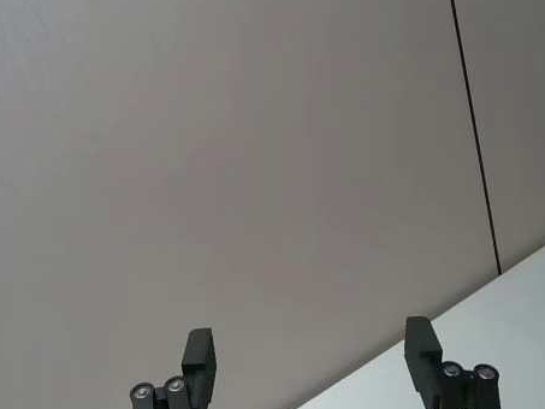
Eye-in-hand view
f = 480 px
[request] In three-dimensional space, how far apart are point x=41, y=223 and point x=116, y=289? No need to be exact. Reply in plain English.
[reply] It comes to 70 mm.
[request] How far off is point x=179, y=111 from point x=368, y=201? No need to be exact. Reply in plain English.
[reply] Approximately 185 mm.
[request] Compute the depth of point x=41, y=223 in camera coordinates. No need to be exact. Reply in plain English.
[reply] Approximately 321 mm.
